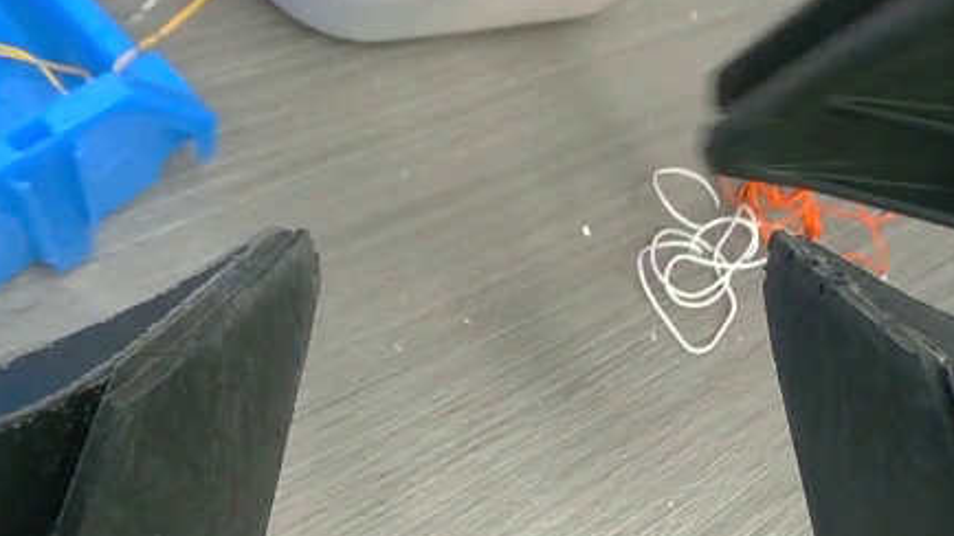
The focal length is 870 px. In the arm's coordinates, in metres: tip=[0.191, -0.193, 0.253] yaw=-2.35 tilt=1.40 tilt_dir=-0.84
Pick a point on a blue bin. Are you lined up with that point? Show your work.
Blue bin: at (7, 181)
Where the gripper would land if it went straight down: (340, 474)
Gap right in the picture ≈ -0.120 m
Gap up in the picture ≈ 0.063 m
Picture right, in the arm's axes = (cos(yaw), sin(yaw)) = (cos(-2.35), sin(-2.35)) = (-0.703, -0.711)
Picture up, in the arm's axes = (-sin(yaw), cos(yaw)) = (0.711, -0.703)
Move = gap right × picture right + gap up × picture up = -0.120 × (-0.703, -0.711) + 0.063 × (0.711, -0.703) = (0.129, 0.041) m
Goal = tip + move = (0.191, -0.193) + (0.129, 0.041) = (0.320, -0.152) m
Distance to move = √(0.129² + 0.041²) = 0.135 m
Lined up (within 0.02 m)? 0.135 ≥ 0.02, so no
